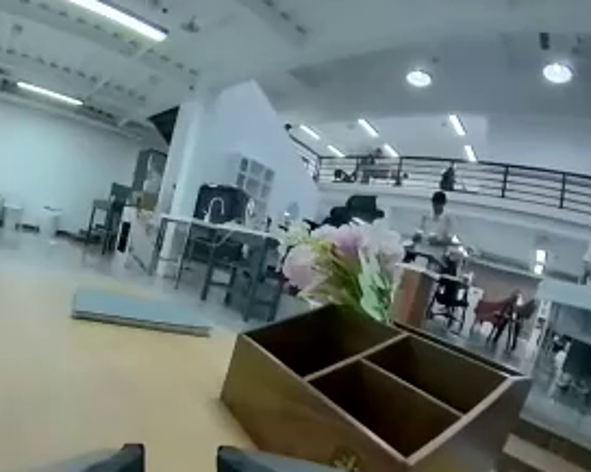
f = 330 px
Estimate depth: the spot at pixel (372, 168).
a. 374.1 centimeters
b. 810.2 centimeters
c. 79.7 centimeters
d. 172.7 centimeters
b.

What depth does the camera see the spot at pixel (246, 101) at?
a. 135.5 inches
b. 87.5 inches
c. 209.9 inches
c.

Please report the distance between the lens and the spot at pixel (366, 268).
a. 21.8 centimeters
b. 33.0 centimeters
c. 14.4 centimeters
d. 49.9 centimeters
b.

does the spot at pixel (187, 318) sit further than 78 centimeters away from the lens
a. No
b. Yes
a.

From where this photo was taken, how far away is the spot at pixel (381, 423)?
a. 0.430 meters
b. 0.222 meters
b.

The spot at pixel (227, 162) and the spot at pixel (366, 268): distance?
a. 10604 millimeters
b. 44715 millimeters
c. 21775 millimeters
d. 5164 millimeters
d.

